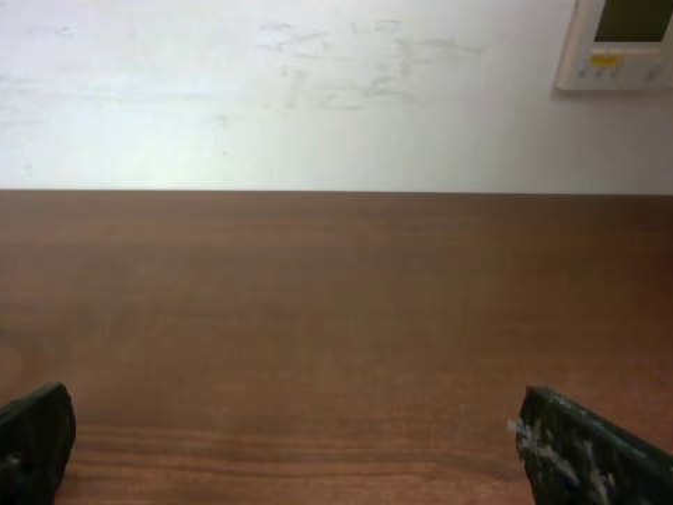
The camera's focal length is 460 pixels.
Which is closer: the spot at pixel 237,422, the small display seen at 652,42? Answer in JSON.
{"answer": "spot at pixel 237,422"}
distance from camera to the spot at pixel 396,372? Report lengths in inches. Answer in JSON.
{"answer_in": 13.4}
If I'm looking through this camera, how far away is the spot at pixel 466,125? Report lengths in inches. Answer in JSON.
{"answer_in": 23.6}
depth of the spot at pixel 418,385
Report lengths in inches. Answer in JSON.
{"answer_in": 13.1}
the spot at pixel 626,307 vs the spot at pixel 628,25, which is further away
Answer in JSON.
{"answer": "spot at pixel 628,25"}
The spot at pixel 257,288 — depth? Report lengths in inches. Answer in JSON.
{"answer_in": 16.6}
